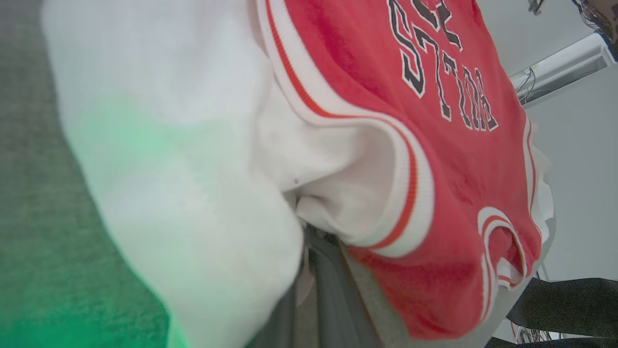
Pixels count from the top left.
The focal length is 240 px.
Pixel (524, 37) appears at a camera distance of 78.2cm.
Pixel (561, 25) appears at a camera distance of 73.8cm.
Pixel (563, 25) appears at a camera distance of 73.5cm.
Pixel (567, 56) appears at a camera distance of 90.8cm.
The distance separating pixel (524, 37) and pixel (567, 56) is roughly 34.2cm.
